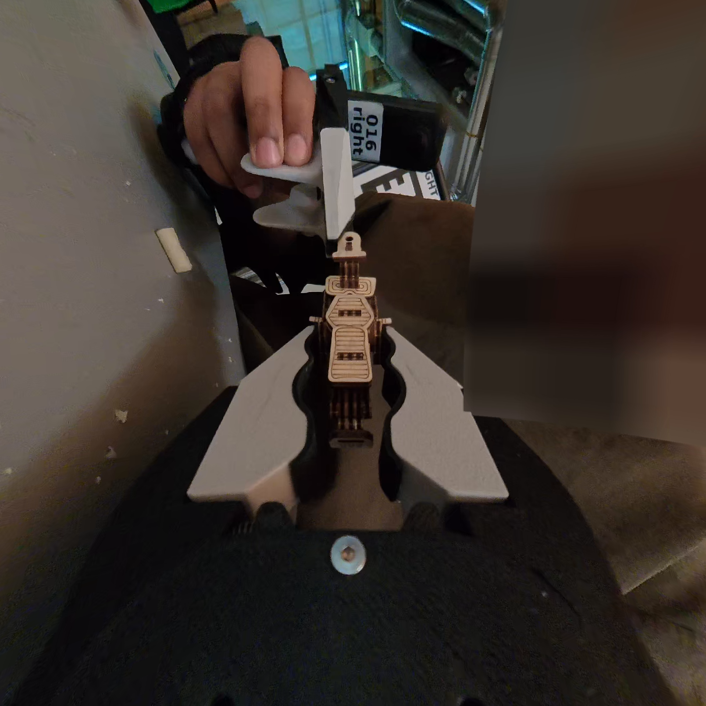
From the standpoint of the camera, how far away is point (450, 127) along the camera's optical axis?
279.6 cm

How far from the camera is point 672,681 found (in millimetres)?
175

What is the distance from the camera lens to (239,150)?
0.624 ft

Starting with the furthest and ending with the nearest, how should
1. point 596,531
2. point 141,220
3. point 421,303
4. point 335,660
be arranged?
point 421,303 > point 596,531 > point 141,220 > point 335,660

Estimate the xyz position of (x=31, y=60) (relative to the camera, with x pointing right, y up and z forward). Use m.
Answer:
(-0.135, 0.122, 0.124)

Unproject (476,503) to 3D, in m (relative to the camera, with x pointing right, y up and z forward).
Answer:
(0.026, -0.032, 0.062)

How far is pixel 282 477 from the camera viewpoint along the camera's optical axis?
67 mm

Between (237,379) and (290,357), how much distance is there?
12.7cm

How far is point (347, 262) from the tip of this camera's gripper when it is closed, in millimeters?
32

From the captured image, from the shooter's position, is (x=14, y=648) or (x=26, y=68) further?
(x=26, y=68)

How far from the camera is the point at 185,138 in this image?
0.21 metres

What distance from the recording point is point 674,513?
20.1cm

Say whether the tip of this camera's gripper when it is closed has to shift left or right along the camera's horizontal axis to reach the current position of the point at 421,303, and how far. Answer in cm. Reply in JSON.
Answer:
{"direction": "right", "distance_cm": 6.6}

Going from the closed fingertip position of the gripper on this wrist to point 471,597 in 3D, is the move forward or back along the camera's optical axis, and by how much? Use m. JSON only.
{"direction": "back", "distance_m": 0.107}

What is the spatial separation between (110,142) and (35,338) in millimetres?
142

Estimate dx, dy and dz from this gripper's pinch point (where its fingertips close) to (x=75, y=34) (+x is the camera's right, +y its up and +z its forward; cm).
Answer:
(-15.6, 16.4, 1.3)

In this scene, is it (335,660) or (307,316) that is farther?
(307,316)

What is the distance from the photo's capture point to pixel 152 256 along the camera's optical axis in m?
0.16

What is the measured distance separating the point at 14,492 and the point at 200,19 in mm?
3953

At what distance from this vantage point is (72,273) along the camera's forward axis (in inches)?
4.15

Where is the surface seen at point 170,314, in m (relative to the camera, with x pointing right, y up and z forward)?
(-0.098, 0.020, 0.159)

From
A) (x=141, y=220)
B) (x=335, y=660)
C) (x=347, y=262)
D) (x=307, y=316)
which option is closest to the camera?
(x=335, y=660)

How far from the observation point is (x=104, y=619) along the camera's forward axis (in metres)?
0.05

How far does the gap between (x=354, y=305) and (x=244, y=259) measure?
302 millimetres

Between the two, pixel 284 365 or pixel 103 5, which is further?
pixel 103 5

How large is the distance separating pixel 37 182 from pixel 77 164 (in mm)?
34

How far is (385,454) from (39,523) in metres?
0.08
